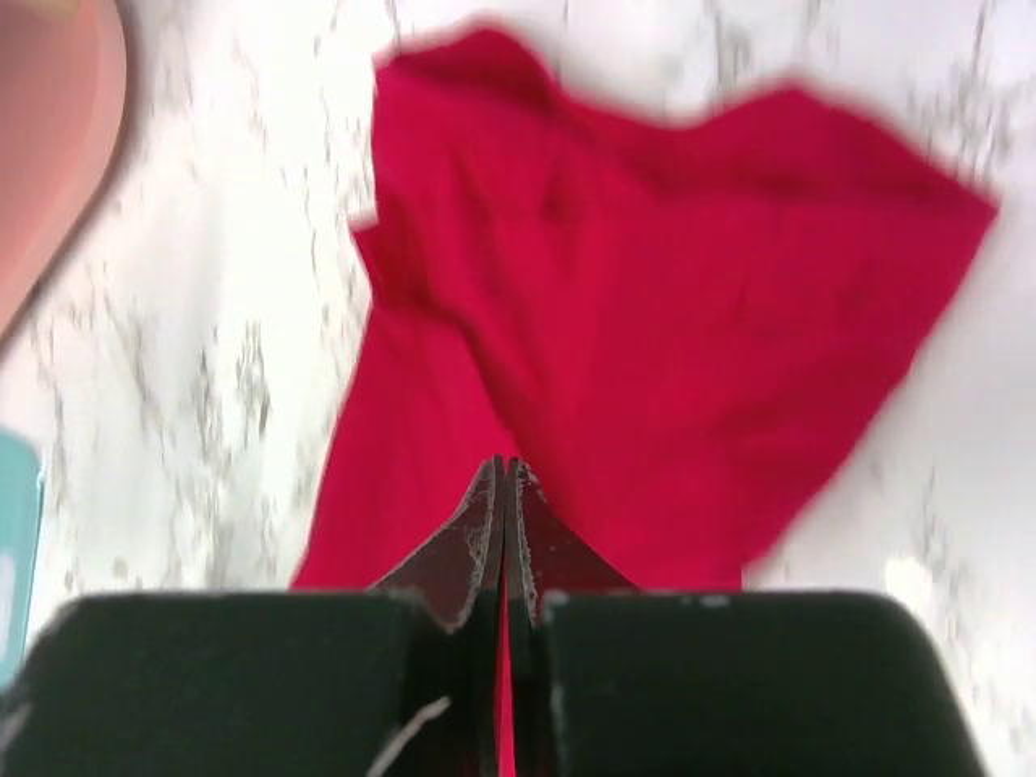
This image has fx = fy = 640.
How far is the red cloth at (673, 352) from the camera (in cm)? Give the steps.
Actual span ≈ 19.6 cm
Opposite edges: (375, 305), (893, 388)
Span in pixels = √((893 - 375)² + (388 - 305)²) = 525 px
Depth = focal length · actual span / span in pixels = 640 · 19.6 / 525 = 23.9 cm
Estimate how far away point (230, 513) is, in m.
0.35
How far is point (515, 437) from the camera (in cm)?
24.4
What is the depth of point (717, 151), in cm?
22.0
